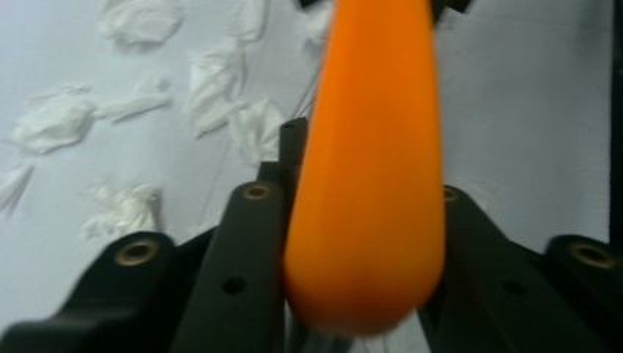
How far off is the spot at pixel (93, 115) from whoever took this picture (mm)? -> Roughly 210 millimetres.
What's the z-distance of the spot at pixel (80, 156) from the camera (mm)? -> Roughly 203 millimetres.
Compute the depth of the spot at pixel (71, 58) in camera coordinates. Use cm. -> Roughly 23.0 centimetres.
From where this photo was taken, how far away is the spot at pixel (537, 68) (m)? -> Roughly 0.182 metres.
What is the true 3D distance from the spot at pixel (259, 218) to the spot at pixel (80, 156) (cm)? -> Roughly 18.9 centimetres.
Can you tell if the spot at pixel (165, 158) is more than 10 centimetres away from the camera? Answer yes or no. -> Yes.
